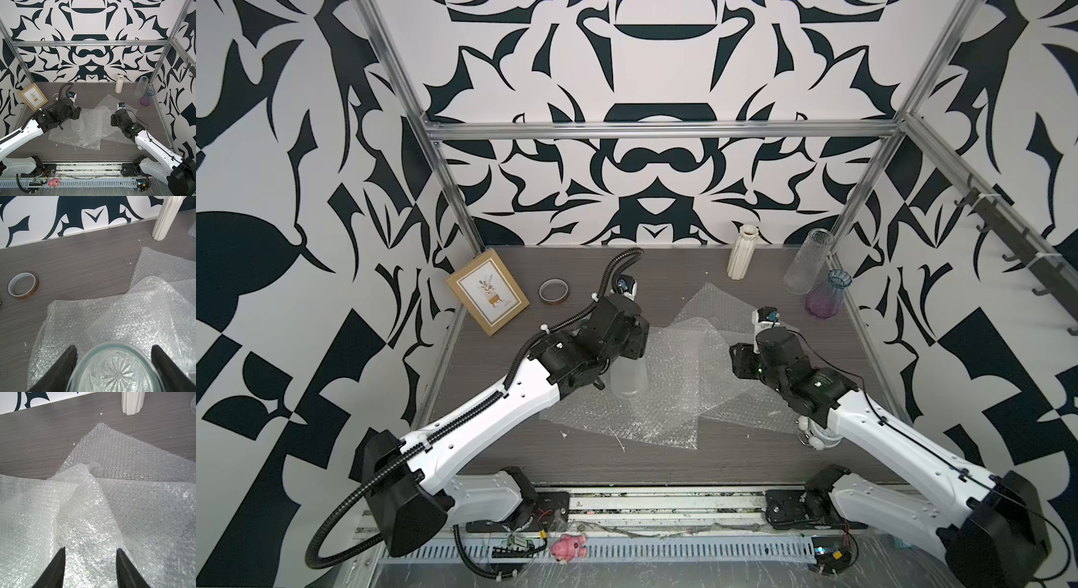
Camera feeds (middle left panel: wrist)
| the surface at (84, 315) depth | 34.4 centimeters |
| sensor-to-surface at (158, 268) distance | 39.1 centimeters |
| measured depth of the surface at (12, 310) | 37.2 centimeters |
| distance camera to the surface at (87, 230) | 51.8 centimeters |
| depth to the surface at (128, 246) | 45.0 centimeters |
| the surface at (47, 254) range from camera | 46.0 centimeters |
